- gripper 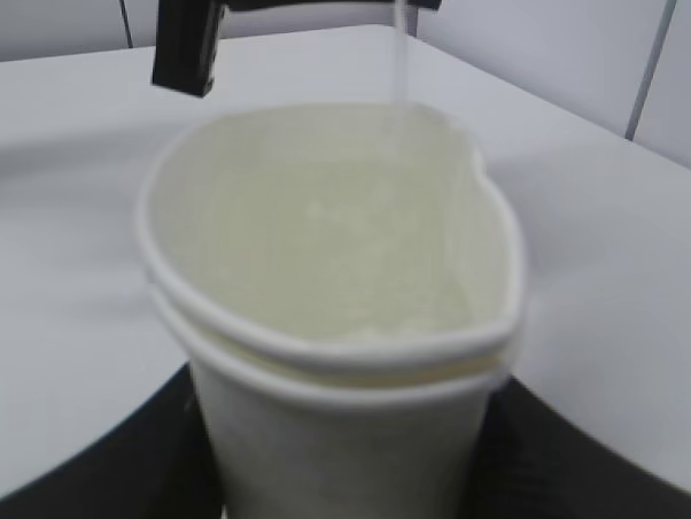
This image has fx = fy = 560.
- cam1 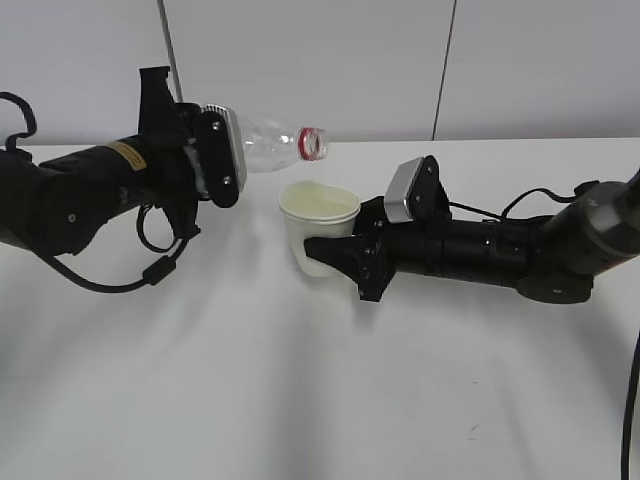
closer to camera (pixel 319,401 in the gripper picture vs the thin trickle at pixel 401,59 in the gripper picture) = pixel 319,401 in the gripper picture
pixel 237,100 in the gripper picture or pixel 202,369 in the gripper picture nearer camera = pixel 202,369 in the gripper picture
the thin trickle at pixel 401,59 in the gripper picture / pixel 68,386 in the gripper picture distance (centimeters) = 48.3
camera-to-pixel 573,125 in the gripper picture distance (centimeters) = 45.7
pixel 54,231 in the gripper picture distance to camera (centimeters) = 33.2
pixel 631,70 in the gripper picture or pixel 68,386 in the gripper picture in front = pixel 68,386 in the gripper picture
